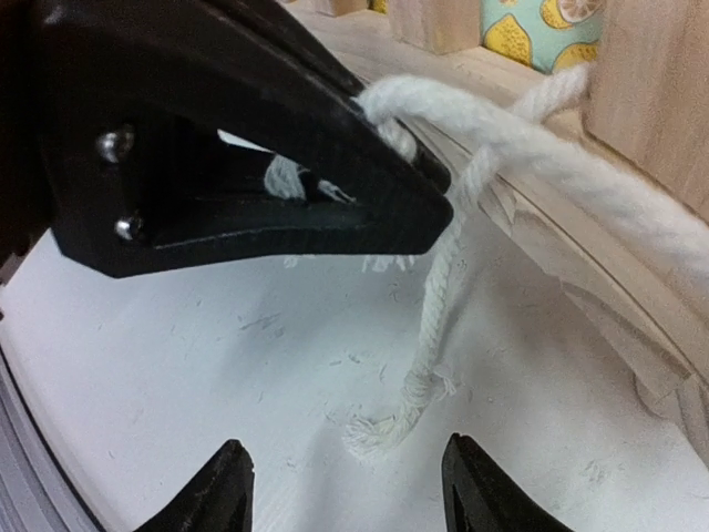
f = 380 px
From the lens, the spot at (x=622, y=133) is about 2.0 inches away.
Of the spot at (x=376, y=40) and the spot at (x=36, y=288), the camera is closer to the spot at (x=376, y=40).
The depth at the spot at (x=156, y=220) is 3.0 inches.
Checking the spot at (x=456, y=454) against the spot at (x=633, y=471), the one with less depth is the spot at (x=456, y=454).
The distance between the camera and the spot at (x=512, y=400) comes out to 5.8 inches.
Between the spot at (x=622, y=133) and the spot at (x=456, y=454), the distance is 3.1 inches.
